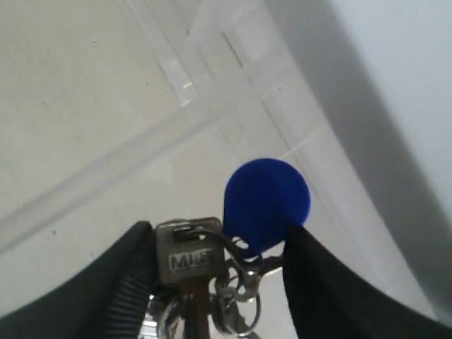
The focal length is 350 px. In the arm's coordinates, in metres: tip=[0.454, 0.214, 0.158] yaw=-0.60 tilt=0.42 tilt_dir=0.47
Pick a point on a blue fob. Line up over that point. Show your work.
Blue fob: pixel (267, 200)
Spot straight below the gripper: (223, 247)
Gap right in the picture ≈ 0.014 m
Gap up in the picture ≈ 0.017 m
Picture right, in the arm's axes = (cos(yaw), sin(yaw)) = (cos(-0.60), sin(-0.60)) = (0.825, -0.565)
Picture up, in the arm's axes = (-sin(yaw), cos(yaw)) = (0.565, 0.825)
Move = gap right · picture right + gap up · picture up = 0.014 · (0.825, -0.565) + 0.017 · (0.565, 0.825) = (0.021, 0.006) m
Goal = tip + move = (0.454, 0.214) + (0.021, 0.006) = (0.475, 0.220) m
Distance to move = √(0.021² + 0.006²) = 0.022 m
Lined up to begin with (within 0.02 m)? 0.022 ≥ 0.02, so no
